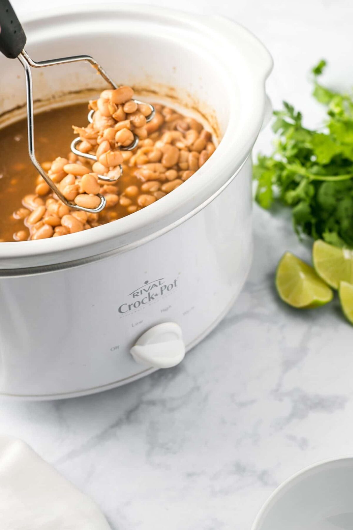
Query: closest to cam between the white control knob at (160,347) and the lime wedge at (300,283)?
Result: It looks like the white control knob is nearer.
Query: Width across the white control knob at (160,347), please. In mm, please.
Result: Roughly 39mm.
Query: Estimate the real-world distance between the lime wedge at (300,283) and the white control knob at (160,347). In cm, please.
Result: Around 16.7cm, point to point.
